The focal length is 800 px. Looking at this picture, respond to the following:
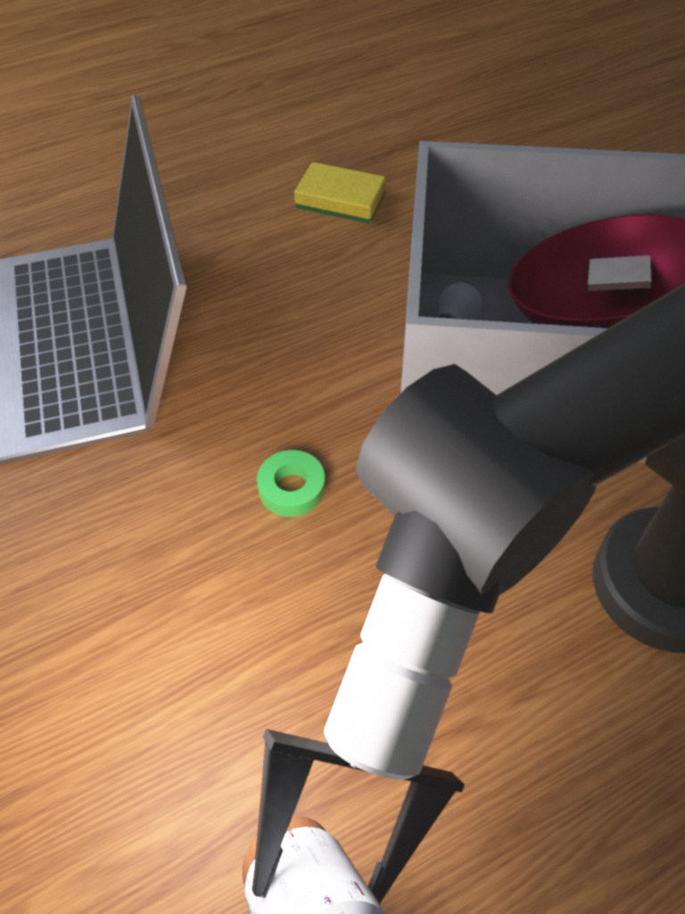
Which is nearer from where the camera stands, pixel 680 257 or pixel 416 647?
pixel 416 647

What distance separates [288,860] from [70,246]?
0.757 metres

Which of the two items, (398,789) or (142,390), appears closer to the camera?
(398,789)

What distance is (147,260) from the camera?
77.9cm

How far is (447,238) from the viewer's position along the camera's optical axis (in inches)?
35.36

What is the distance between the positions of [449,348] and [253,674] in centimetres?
32.2

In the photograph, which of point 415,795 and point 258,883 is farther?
point 415,795

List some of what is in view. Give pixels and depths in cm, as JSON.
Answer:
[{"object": "bowl", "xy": [567, 270], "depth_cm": 85.7}, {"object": "sponge", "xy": [340, 192], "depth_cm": 99.7}]

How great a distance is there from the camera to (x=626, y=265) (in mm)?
818

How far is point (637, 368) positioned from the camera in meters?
0.426

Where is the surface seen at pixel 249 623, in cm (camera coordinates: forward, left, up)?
(69.3, 8.1, -14.5)

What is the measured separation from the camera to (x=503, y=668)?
66.7cm

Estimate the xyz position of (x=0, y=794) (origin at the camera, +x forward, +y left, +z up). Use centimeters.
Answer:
(61.3, 26.3, -26.0)

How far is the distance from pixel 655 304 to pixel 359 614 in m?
0.372

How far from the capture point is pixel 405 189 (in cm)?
104.0

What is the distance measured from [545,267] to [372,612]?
52.1 cm

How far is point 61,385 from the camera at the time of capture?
83.5 centimetres

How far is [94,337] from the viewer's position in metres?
0.874
